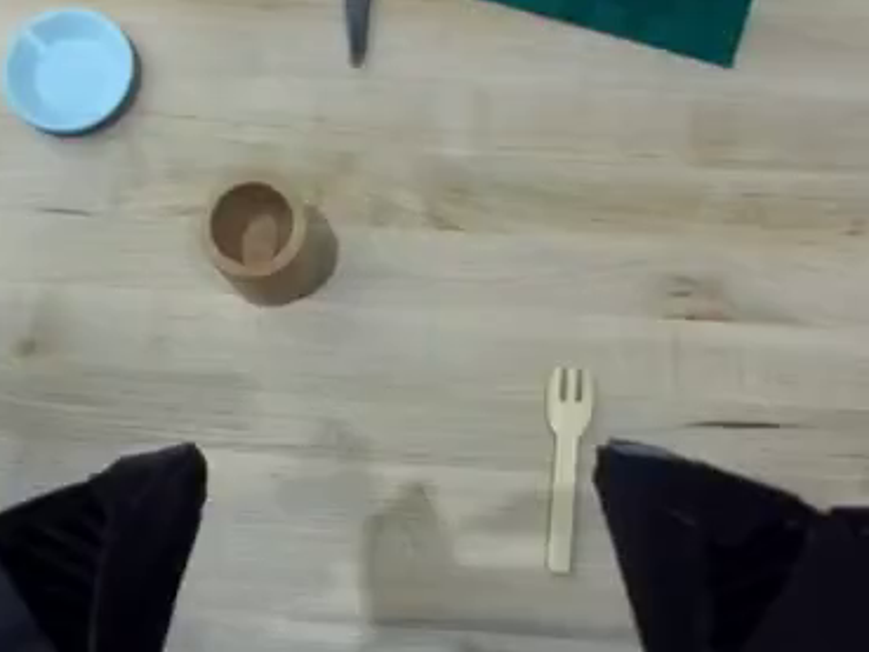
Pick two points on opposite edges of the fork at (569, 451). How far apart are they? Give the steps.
True size ≈ 11.3 cm
Endpoints: (569, 368), (569, 573)
Size in the image = 573 - 368 = 205 px
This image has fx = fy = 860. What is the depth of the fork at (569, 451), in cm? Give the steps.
Depth = focal length * true size / size in the image = 860 * 11.3 / 205 = 47.4 cm
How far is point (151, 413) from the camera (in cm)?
49.1
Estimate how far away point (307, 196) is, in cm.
50.6
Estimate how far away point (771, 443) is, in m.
0.47
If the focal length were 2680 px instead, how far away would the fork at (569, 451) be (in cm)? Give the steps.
Depth = focal length * true size / size in the image = 2680 * 11.3 / 205 = 147.7 cm
